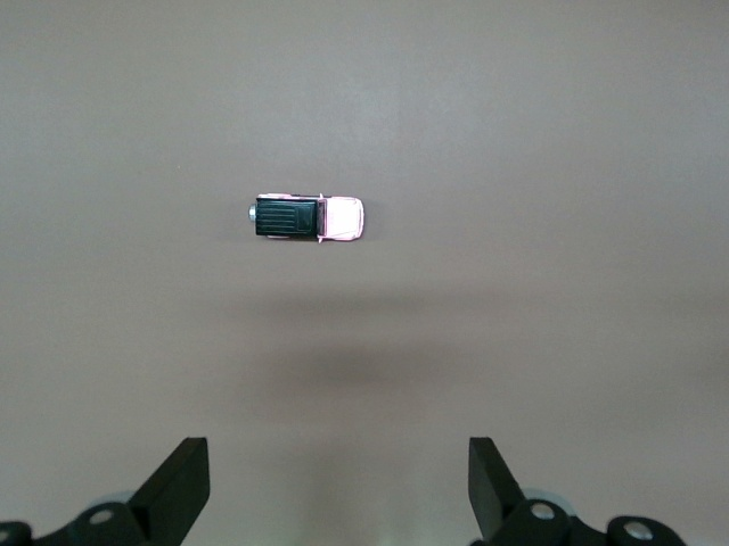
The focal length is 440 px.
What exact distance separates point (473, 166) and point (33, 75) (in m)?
0.53

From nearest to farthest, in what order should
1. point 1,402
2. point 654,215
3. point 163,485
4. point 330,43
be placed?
point 163,485
point 330,43
point 654,215
point 1,402

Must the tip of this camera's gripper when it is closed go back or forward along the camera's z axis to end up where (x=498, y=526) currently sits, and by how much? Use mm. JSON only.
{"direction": "back", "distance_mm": 49}

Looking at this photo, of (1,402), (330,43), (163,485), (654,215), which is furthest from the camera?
(1,402)

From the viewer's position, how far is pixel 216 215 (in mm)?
545

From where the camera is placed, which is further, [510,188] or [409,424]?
[409,424]

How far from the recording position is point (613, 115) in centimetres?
51.7

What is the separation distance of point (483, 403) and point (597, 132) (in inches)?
14.48

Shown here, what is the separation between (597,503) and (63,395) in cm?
75.6

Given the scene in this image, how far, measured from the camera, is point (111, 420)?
1.967ft

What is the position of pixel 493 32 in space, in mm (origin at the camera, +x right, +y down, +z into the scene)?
(144, -281, 501)

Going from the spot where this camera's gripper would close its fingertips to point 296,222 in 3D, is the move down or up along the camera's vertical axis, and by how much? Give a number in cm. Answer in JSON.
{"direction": "up", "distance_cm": 12.6}

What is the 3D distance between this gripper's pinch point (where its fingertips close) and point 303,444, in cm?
47.7

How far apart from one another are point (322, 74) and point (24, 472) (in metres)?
0.68

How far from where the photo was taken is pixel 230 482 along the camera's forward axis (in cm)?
61.7

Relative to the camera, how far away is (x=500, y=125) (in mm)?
521

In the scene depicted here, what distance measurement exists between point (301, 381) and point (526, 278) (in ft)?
1.06

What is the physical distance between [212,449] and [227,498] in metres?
0.08

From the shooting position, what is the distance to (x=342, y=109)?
0.52 meters

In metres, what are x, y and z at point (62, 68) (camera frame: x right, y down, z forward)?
(-0.358, -0.245, 0.512)

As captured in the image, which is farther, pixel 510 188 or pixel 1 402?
pixel 1 402

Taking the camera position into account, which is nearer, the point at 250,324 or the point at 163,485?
the point at 163,485

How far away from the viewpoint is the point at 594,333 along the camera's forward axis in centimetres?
57.0

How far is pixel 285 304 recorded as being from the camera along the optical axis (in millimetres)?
567

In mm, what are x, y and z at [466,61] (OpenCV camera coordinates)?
(114, -250, 507)

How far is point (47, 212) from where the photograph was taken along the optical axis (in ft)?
1.79

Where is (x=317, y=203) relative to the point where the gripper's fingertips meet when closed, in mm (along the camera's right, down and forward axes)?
(-48, -148, 340)
